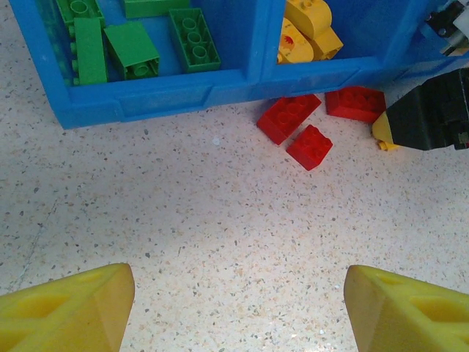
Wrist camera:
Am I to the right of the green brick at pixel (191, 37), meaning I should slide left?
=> yes
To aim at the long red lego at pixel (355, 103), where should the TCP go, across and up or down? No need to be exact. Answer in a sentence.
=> The move is 126 millimeters to the right and 3 millimeters up.
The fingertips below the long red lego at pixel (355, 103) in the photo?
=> Yes.
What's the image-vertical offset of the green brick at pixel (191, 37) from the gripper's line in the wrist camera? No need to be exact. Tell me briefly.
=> I'd say 68 millimeters up.
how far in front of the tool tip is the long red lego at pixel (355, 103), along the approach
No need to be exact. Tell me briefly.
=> Around 245 millimeters forward.
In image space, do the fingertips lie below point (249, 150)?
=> Yes.
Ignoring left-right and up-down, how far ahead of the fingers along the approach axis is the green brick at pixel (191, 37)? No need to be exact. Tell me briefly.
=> About 228 millimeters, forward only.
